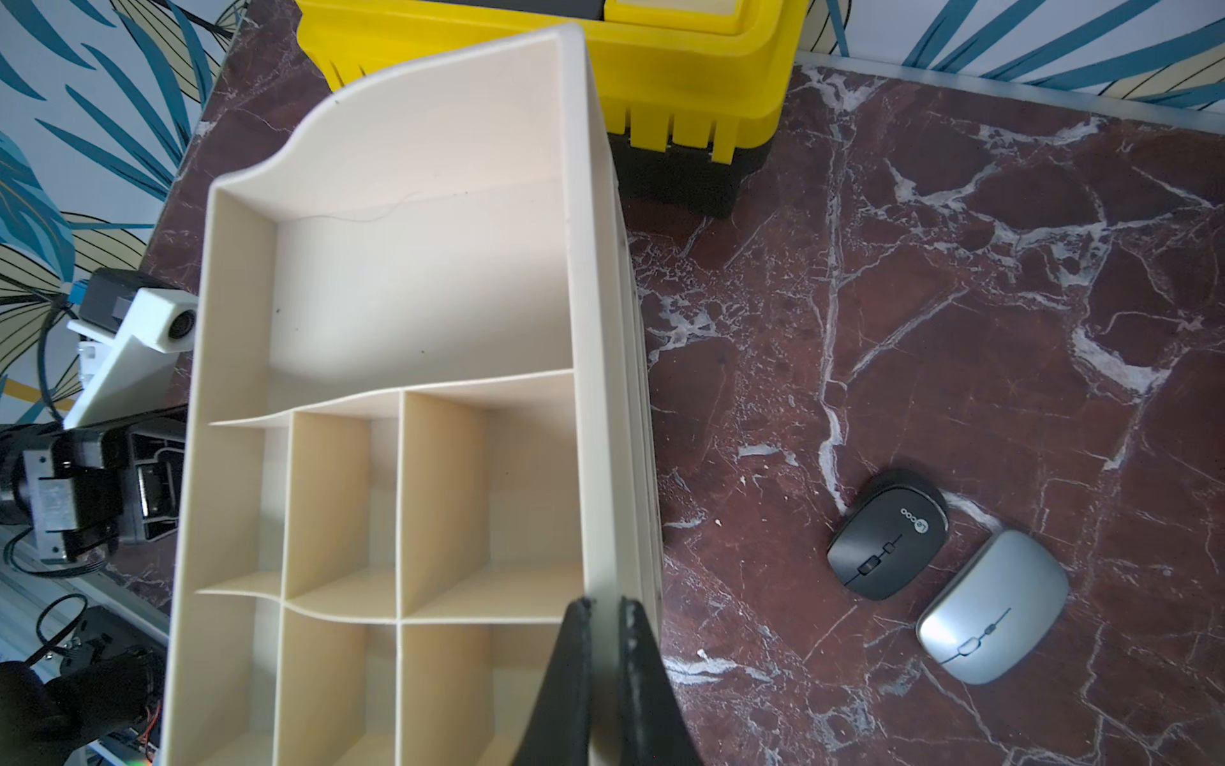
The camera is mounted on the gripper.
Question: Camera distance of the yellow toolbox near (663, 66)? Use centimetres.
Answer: Around 25.0 cm.

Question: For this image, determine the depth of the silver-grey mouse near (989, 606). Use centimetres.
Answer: Around 31.2 cm.

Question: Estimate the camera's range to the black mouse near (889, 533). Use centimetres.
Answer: Around 32.4 cm.

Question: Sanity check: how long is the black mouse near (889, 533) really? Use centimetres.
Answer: Around 9.9 cm.

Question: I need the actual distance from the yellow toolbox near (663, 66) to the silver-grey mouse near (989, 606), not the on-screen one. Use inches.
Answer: Around 16.2 in.

